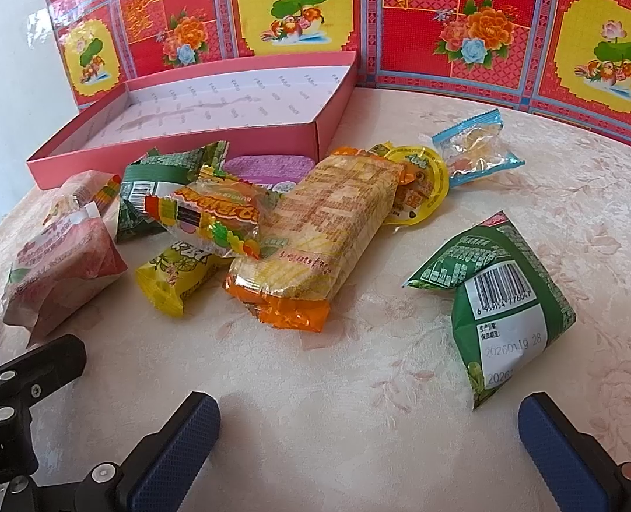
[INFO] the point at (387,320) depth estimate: 13.3 cm
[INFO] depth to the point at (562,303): 10.0 cm
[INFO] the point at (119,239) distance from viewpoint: 18.6 cm
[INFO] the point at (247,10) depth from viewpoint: 28.8 cm
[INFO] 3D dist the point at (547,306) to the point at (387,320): 6.0 cm
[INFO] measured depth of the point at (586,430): 8.8 cm
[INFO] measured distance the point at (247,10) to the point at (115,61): 19.8 cm
